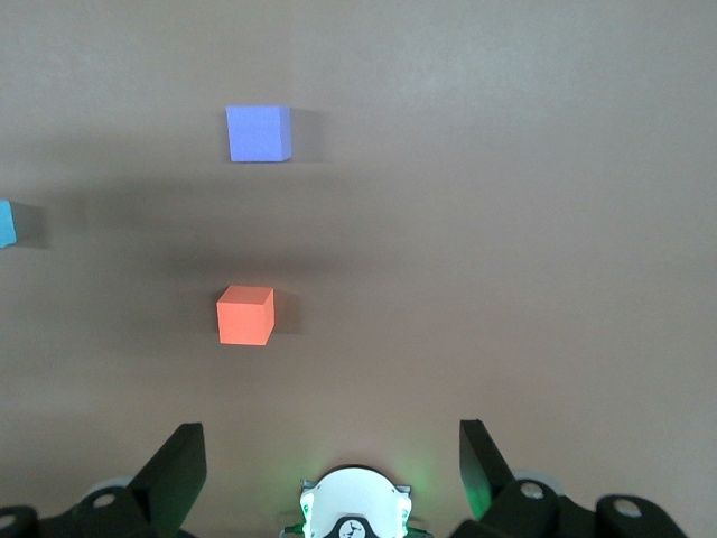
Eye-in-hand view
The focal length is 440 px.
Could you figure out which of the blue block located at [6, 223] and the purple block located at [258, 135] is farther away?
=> I think the blue block.
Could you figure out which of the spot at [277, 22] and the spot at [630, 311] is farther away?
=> I think the spot at [630, 311].
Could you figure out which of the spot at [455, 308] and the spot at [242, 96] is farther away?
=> I think the spot at [455, 308].
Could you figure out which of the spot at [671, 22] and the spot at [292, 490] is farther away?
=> I think the spot at [292, 490].
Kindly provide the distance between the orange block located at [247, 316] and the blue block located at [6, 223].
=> About 35.8 centimetres, straight-line.
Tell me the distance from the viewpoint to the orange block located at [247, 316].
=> Around 57.0 centimetres.
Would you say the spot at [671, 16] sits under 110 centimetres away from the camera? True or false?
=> True
